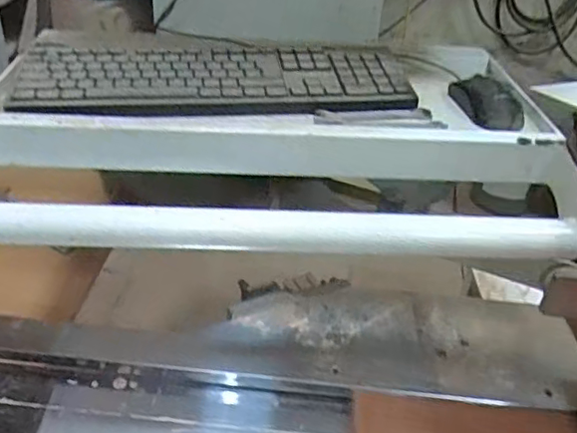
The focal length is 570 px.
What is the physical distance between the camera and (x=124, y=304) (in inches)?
86.80

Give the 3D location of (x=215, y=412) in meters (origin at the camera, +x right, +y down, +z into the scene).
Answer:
(-0.076, 0.205, 0.594)

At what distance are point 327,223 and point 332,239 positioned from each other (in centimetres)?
1.6

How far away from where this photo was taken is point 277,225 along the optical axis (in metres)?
0.526

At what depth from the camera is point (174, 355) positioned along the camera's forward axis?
2.113ft

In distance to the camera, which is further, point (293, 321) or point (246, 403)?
point (293, 321)

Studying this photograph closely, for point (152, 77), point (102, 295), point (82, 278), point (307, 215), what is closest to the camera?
point (307, 215)

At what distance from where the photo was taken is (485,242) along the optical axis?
526 mm

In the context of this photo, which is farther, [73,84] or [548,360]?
[548,360]

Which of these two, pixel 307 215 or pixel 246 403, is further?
pixel 246 403

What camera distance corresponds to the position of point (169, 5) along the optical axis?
0.705 m

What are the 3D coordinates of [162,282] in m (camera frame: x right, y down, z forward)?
(-0.500, 0.264, 2.251)

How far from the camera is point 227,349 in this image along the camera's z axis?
2.119 ft

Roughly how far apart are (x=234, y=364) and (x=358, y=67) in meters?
0.364

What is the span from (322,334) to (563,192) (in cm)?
29.7

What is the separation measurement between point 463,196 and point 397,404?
2390mm

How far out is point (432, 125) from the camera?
59.8cm

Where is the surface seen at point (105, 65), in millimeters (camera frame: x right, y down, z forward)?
(-198, -163, 607)

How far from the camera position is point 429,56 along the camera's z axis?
731 millimetres

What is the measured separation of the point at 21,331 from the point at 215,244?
0.880 feet

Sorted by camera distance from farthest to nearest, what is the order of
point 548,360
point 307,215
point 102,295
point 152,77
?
point 102,295
point 548,360
point 152,77
point 307,215

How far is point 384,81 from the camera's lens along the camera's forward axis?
639mm

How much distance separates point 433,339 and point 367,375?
10.4 cm
